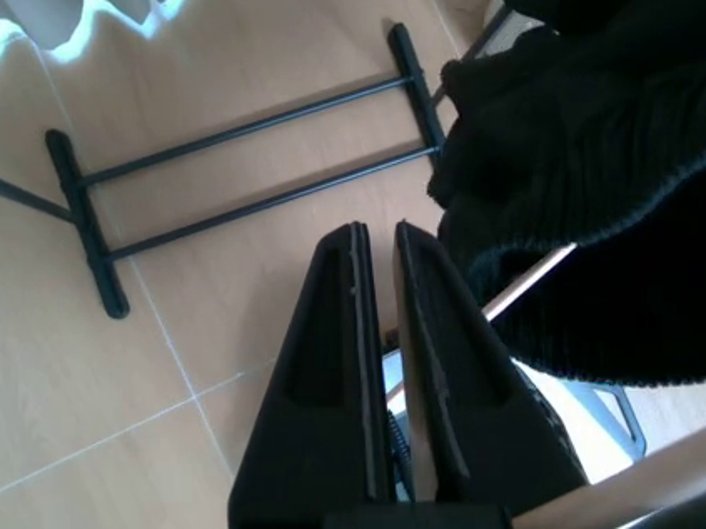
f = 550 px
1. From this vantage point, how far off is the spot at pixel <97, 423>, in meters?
1.12
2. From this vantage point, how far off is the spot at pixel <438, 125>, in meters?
1.27
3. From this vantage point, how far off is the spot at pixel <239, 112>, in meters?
1.25
